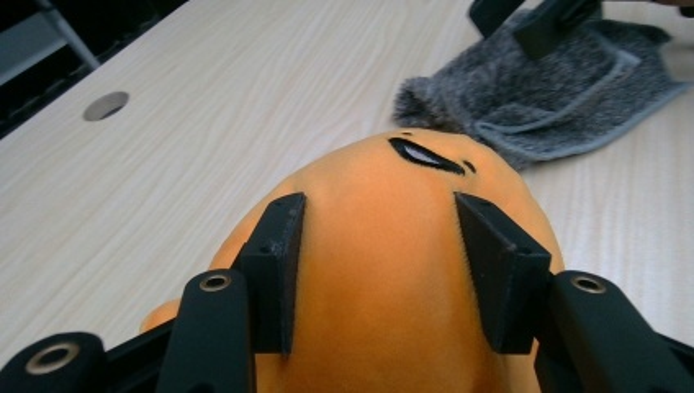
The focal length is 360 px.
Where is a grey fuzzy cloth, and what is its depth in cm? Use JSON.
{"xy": [545, 108], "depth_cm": 23.1}
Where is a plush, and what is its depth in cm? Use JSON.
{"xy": [388, 336], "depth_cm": 8.0}
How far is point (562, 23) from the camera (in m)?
0.193
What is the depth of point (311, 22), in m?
0.412
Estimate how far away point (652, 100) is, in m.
0.241
